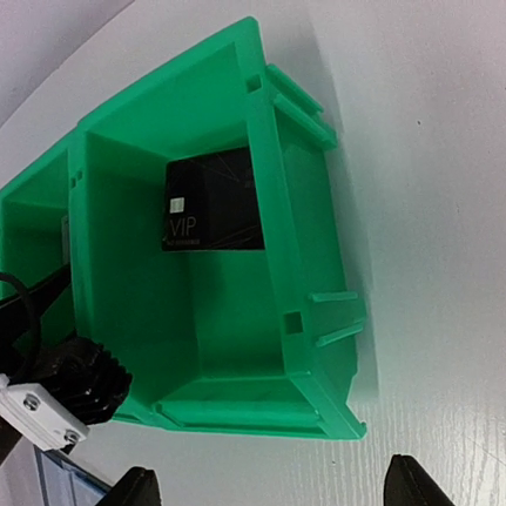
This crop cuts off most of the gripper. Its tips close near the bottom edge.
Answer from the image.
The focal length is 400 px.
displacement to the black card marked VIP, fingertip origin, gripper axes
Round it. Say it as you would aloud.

three centimetres to the left, then three centimetres up, then fifteen centimetres forward

